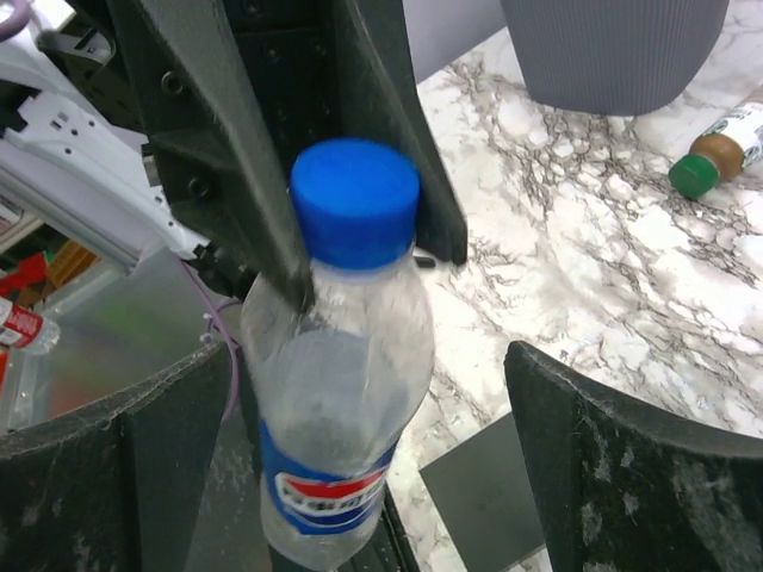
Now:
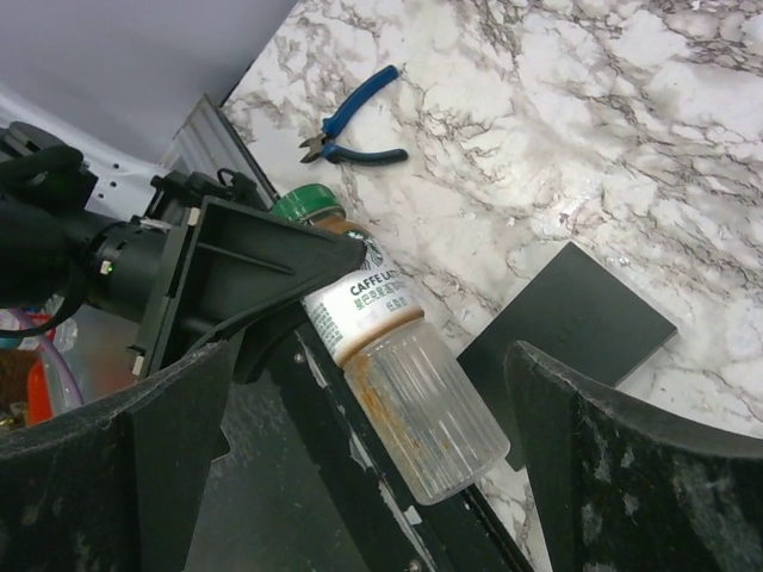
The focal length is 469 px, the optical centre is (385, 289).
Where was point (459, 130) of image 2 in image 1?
[486, 256]
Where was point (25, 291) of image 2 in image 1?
moved
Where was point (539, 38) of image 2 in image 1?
[569, 203]
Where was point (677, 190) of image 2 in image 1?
[666, 355]
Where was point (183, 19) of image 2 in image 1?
hidden
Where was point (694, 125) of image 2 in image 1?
[687, 306]
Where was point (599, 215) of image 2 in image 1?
[595, 359]
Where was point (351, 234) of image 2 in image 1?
moved
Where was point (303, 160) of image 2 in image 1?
hidden
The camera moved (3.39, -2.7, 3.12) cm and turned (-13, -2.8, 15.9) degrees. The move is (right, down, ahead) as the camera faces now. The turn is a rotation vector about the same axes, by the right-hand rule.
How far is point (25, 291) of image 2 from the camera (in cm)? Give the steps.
In image 1: it moved, so can't triangulate
Depth ≈ 22.8 cm
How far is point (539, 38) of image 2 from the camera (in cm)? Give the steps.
In image 1: (569, 203)
Lens distortion: small
Corrected for the turn = (569, 203) rotated by (13, 2.8, -15.9) degrees = (563, 27)
Parallax in x = 563 - 539 = 24 px
Pixels from centre = 563 - 385 = 178 px
Depth = (focal length × move right - pixels from centre × move ahead) / parallax = (469 × 3.39 - 178 × 3.12) / 24 = (1589.91 - 555.36) / 24 = 1034.55 / 24 = 43.1 cm
